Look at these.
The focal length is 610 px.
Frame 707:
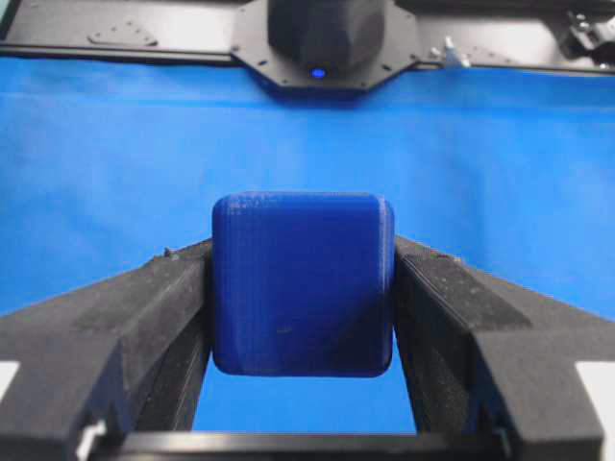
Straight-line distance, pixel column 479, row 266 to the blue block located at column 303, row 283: 382 millimetres.
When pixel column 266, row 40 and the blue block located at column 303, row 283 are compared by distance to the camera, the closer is the blue block located at column 303, row 283.
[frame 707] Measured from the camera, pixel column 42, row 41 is 672 millimetres away.
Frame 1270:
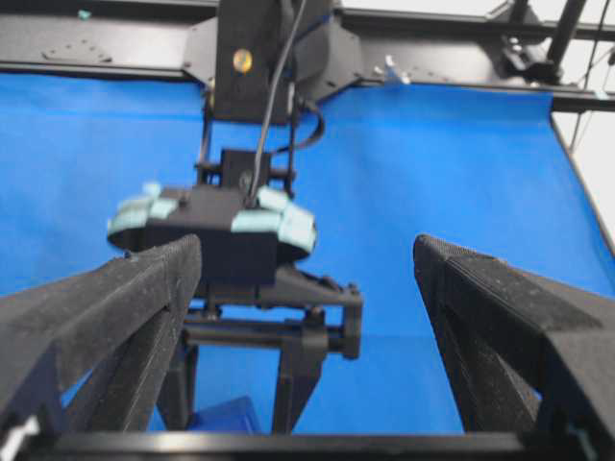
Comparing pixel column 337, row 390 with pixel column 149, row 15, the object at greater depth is pixel column 149, row 15.
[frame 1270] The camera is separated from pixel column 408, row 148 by 628 millimetres.
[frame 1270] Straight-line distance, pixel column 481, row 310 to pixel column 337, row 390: 339 millimetres.
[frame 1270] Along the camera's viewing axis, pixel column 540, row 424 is 92 millimetres out.
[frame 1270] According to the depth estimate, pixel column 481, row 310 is 115 millimetres from the camera.
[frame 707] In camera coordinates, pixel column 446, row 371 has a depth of 130 millimetres.
